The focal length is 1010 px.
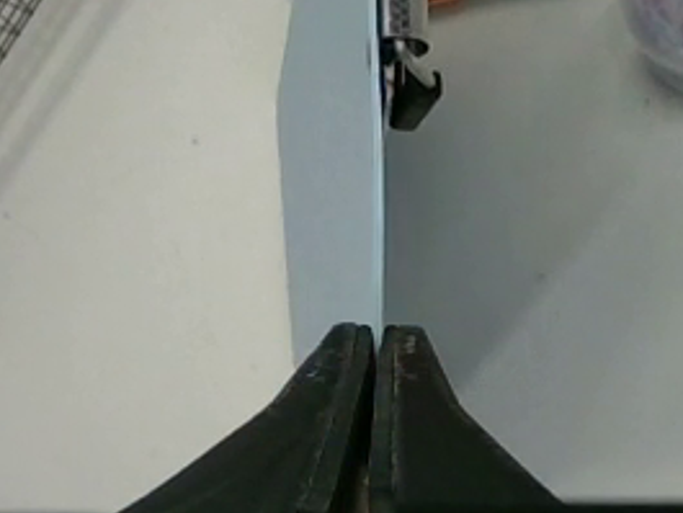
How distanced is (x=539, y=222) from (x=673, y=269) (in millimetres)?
60

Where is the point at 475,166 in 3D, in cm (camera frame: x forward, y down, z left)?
(44.4, -4.0, -6.0)

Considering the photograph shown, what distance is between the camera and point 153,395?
0.509 m

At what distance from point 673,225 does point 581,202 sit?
0.131ft

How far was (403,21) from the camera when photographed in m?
0.163

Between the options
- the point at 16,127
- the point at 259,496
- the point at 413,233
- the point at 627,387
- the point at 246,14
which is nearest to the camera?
the point at 259,496

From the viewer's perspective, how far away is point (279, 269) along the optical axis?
48.3cm

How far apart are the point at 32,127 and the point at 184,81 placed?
0.326 ft

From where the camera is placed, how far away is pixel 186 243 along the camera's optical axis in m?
0.507

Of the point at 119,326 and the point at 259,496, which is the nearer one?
the point at 259,496

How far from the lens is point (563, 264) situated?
0.423 metres

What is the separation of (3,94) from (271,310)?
0.212 metres

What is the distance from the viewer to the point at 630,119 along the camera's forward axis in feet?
1.363

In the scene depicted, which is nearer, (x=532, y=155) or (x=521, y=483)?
(x=521, y=483)

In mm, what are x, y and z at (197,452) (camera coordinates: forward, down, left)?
(495, 94, 69)

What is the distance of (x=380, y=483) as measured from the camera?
0.290ft

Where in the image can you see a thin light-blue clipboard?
(336, 65)

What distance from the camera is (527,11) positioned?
43.9 cm
